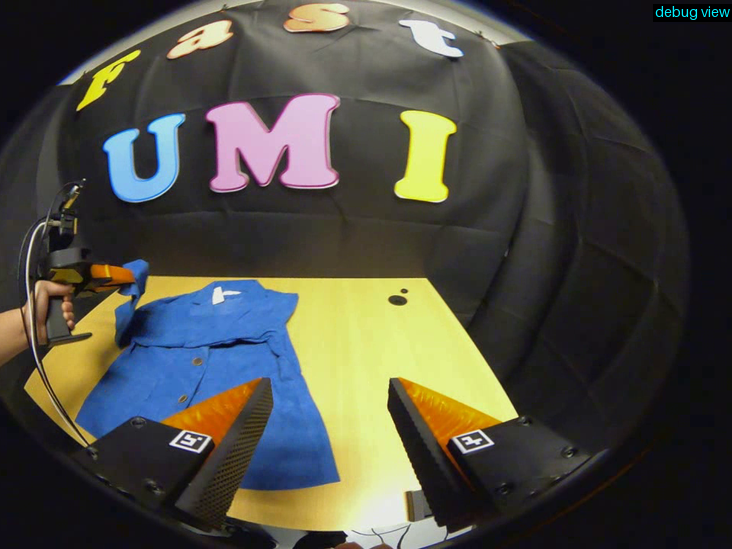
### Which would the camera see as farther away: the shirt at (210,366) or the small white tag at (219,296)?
small white tag

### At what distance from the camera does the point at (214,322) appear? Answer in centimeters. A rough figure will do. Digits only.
51

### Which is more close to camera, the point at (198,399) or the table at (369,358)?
point at (198,399)

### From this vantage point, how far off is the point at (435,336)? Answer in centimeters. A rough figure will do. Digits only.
57

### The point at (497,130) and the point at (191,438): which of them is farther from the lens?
point at (497,130)

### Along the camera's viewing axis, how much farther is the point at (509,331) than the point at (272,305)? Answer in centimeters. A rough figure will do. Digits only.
20

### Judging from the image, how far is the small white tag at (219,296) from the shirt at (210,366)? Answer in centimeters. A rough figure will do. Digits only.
31

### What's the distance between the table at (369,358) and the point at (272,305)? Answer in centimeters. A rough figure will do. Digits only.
31

